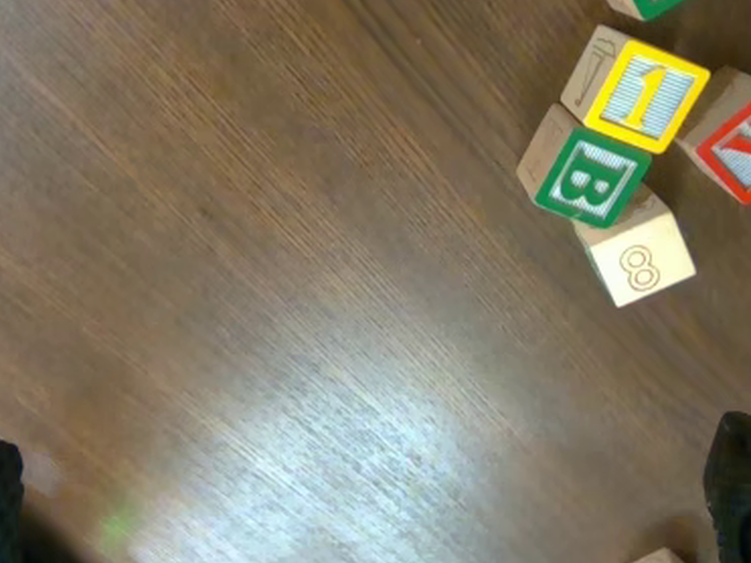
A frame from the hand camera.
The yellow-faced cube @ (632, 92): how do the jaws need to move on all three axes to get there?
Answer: 9.2 cm to the right, 2.1 cm up, 13.7 cm forward
